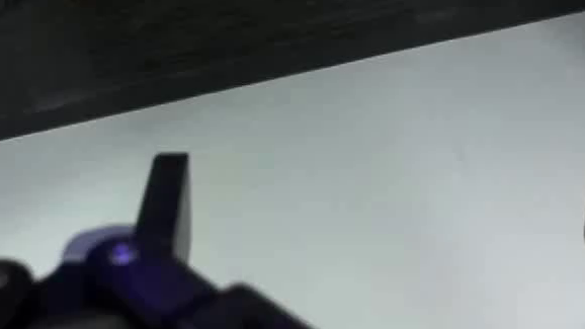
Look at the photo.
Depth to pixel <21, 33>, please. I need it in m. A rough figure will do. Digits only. 1.36
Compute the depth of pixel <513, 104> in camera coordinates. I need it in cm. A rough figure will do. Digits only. 103
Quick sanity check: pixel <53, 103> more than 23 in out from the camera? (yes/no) Yes
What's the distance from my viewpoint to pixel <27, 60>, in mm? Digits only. 1381
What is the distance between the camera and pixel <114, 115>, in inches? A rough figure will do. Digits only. 53
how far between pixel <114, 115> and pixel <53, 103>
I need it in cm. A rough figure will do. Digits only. 17
